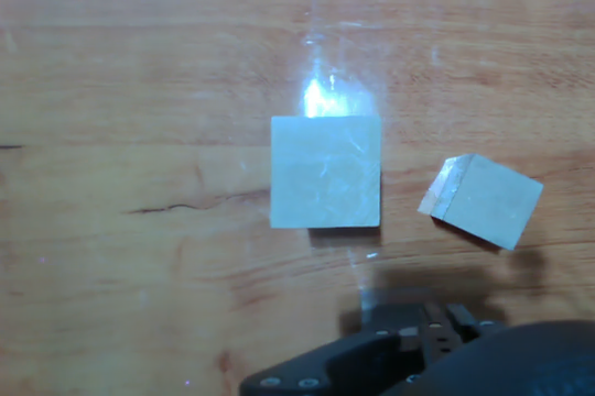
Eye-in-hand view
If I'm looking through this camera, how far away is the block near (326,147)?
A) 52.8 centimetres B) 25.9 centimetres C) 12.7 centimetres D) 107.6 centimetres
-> B) 25.9 centimetres
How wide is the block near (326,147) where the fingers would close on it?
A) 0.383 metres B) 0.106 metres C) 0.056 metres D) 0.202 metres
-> C) 0.056 metres
